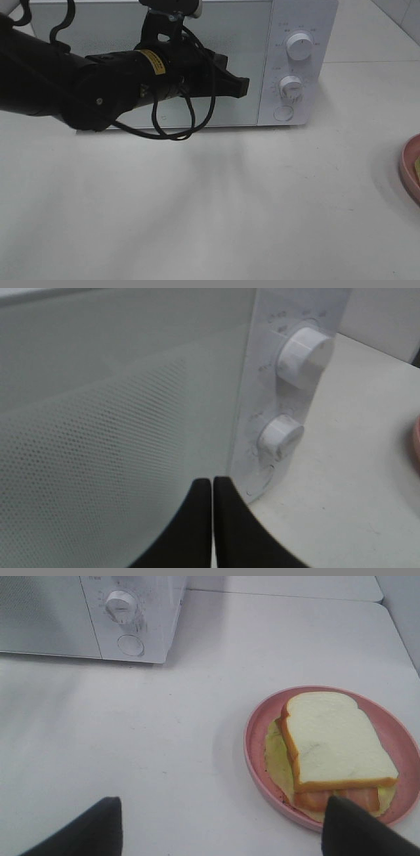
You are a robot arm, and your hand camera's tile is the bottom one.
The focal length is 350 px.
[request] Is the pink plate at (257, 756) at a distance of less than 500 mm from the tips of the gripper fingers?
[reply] yes
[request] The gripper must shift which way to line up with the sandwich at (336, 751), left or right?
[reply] Hmm, right.
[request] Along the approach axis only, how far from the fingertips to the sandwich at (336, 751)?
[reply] Close to 9.6 in.
